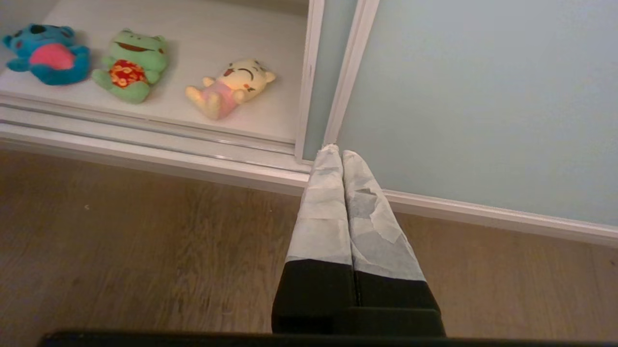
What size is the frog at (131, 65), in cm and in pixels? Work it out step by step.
True size ~ 17.1 cm
Edge pixels: (114, 95), (150, 36)
Size in pixels = sqrt((150 - 114)**2 + (95 - 36)**2) = 69 px
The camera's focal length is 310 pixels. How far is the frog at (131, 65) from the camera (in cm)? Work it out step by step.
Depth = focal length * true size / size in pixels = 310 * 17.1 / 69 = 76.8 cm
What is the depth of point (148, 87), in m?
0.73
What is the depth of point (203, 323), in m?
0.64
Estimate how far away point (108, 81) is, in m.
0.70
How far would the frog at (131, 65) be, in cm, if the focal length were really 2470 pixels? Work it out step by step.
Depth = focal length * true size / size in pixels = 2470 * 17.1 / 69 = 612.1 cm
